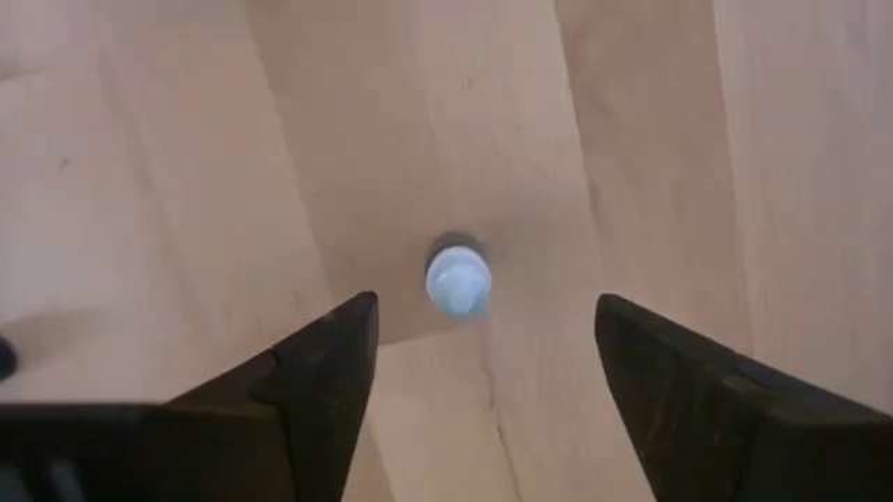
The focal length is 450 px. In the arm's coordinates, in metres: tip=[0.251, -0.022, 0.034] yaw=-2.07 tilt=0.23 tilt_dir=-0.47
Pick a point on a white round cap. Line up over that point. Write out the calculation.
White round cap: at (456, 280)
Spot straight below the gripper: (485, 312)
Error right in the picture ≈ -0.007 m
Error up in the picture ≈ 0.009 m
Picture right, in the arm's axes = (cos(yaw), sin(yaw)) = (cos(-2.07), sin(-2.07)) = (-0.479, -0.878)
Picture up, in the arm's axes = (-sin(yaw), cos(yaw)) = (0.878, -0.479)
Move = error right × picture right + error up × picture up = -0.007 × (-0.479, -0.878) + 0.009 × (0.878, -0.479) = (0.011, 0.002) m
New position = tip + move = (0.251, -0.022) + (0.011, 0.002) = (0.262, -0.020) m
Length of the move = √(0.011² + 0.002²) = 0.011 m
Lined up before the move (within 0.02 m)? 0.011 < 0.02, so yes
